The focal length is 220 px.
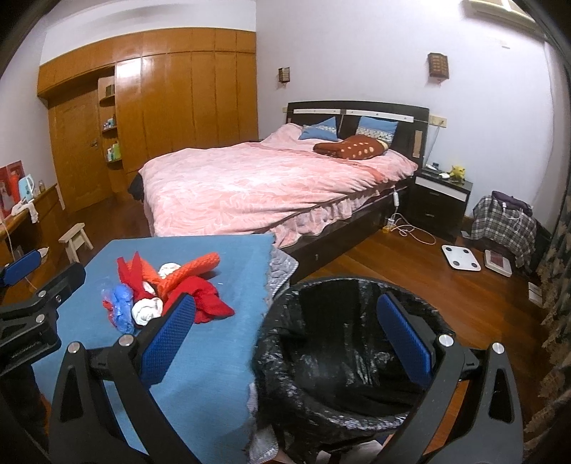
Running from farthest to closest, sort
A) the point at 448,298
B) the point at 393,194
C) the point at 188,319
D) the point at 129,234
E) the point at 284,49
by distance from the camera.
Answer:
the point at 284,49 → the point at 129,234 → the point at 393,194 → the point at 448,298 → the point at 188,319

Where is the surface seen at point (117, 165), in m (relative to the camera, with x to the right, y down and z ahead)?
(-2.450, -1.009, 2.350)

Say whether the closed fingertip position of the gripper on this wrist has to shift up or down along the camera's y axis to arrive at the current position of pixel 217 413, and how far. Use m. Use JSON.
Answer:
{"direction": "down", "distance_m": 0.204}

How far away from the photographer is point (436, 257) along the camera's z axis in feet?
4.135

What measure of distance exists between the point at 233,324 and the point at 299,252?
2.266 feet

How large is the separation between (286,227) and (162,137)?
2692mm

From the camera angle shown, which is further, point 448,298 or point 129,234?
point 129,234

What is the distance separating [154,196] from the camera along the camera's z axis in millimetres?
815

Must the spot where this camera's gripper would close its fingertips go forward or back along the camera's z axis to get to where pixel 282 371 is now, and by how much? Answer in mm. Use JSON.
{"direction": "forward", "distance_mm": 109}

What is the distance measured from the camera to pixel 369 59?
5.235ft

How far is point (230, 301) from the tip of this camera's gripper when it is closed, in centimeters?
30.8

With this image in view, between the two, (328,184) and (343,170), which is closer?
(328,184)

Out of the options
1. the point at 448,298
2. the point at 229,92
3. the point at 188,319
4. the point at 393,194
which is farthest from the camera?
the point at 229,92

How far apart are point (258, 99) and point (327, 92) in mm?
1501

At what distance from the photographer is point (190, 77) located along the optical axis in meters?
2.339

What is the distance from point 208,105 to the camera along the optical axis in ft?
8.997

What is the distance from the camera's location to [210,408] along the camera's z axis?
214 mm

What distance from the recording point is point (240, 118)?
124.41 inches

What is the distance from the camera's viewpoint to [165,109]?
7.701 ft

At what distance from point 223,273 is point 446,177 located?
174.9 centimetres

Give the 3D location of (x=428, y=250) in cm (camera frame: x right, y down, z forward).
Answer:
(102.7, 11.3, 134.0)

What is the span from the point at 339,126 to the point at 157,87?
249.8cm

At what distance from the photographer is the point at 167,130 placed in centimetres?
251.4

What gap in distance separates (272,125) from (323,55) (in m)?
1.434

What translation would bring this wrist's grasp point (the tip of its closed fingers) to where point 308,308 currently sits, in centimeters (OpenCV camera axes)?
(4.1, 10.8, 28.2)

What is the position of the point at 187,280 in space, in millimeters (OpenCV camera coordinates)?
(-181, 82, 364)

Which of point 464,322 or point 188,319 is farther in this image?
point 464,322
